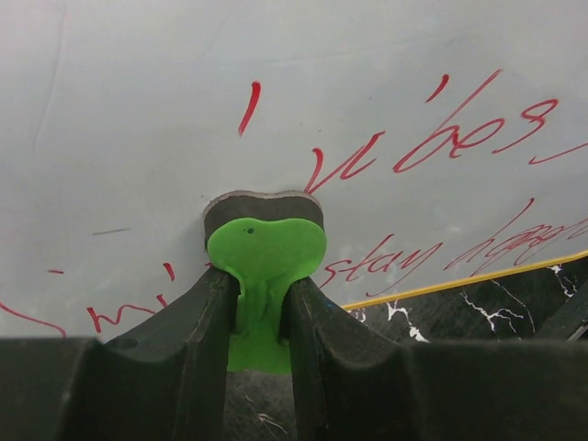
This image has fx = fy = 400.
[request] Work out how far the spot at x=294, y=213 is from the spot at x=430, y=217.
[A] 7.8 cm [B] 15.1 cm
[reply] [A] 7.8 cm
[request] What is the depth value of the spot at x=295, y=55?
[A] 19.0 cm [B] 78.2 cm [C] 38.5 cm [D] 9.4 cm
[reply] [D] 9.4 cm
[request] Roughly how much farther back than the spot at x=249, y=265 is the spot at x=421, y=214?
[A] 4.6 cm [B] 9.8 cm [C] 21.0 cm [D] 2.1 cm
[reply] [A] 4.6 cm
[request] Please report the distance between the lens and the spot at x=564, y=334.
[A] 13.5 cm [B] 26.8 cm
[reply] [B] 26.8 cm
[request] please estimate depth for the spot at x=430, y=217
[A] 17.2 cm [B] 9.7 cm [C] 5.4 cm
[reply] [A] 17.2 cm
